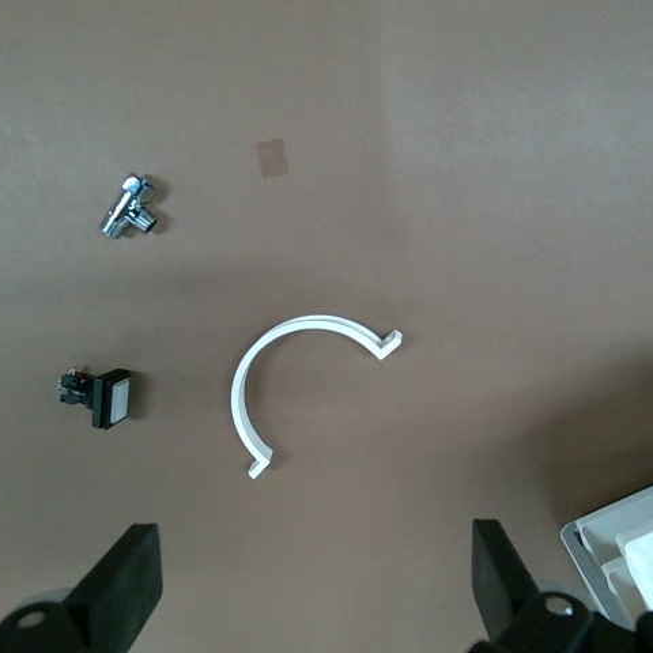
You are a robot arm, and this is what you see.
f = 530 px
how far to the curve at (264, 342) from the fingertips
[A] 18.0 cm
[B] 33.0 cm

[B]

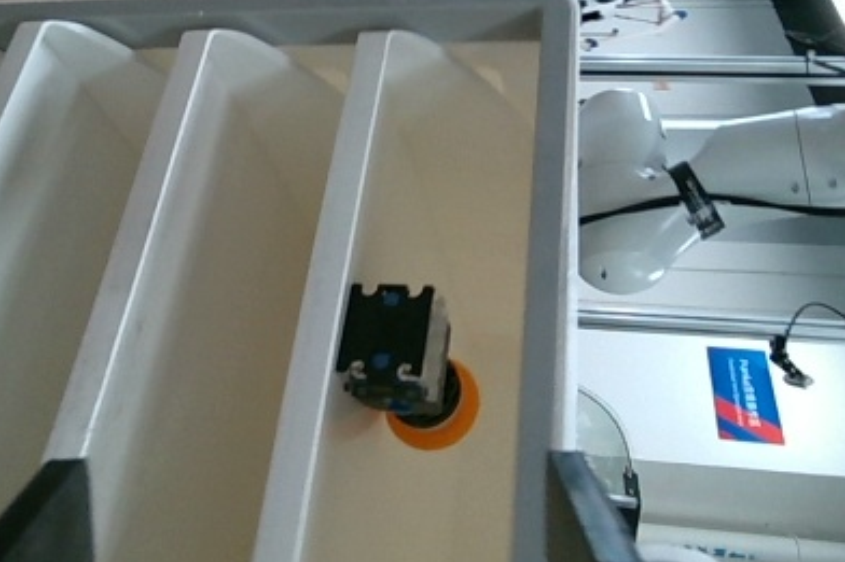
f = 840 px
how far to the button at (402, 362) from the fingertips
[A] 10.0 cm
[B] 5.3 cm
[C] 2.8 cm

[A]

